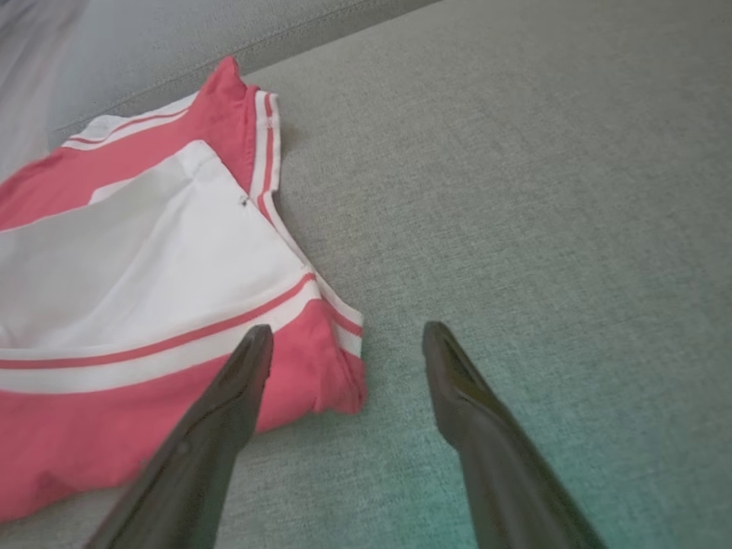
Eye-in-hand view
Subtracting the depth of the spot at pixel [661, 418] from that of the spot at pixel [576, 111] gives 7.3 cm.
The depth at the spot at pixel [635, 96] is 18.6 cm.
The distance from the camera to the spot at pixel [117, 184] is 21.9 cm.
Of the spot at pixel [449, 397] and the spot at pixel [88, 277], the one in front from the camera's view is the spot at pixel [449, 397].
